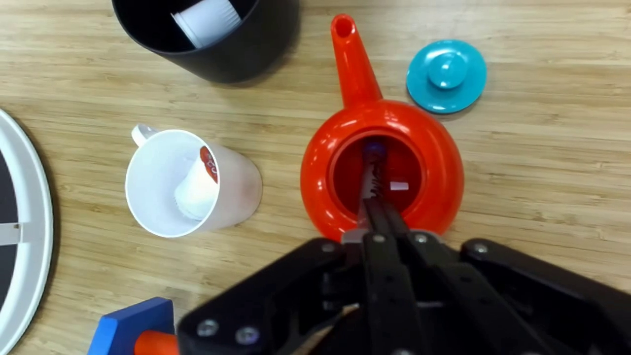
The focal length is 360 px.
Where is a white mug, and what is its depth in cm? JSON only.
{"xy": [237, 185], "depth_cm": 26.0}
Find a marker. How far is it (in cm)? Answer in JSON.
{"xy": [371, 172], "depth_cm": 21.4}
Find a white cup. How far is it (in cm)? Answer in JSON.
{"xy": [196, 191], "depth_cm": 27.0}
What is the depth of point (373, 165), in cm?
21.6
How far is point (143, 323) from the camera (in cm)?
26.1
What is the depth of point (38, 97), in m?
0.383
